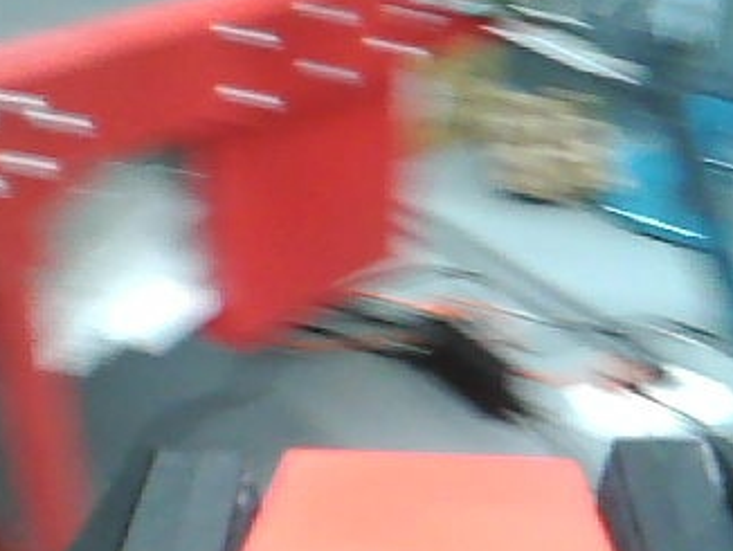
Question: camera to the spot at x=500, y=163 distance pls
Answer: 2171 mm.

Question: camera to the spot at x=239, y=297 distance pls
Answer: 1154 mm.

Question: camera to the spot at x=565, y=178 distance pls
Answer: 2149 mm.

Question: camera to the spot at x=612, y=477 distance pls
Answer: 106 mm.

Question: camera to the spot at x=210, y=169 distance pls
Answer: 1051 mm.

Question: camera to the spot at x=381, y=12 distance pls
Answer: 1079 mm.

